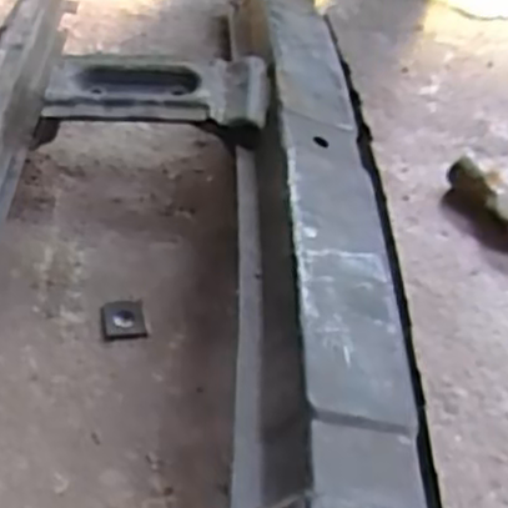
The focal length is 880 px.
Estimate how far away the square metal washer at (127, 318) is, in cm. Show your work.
Opposite edges: (100, 321), (145, 321)
Actual size ≈ 3.5 cm
Apparent size = 145 − 100 = 45 px
Depth = focal length × actual size / apparent size = 880 × 3.5 / 45 = 68.4 cm
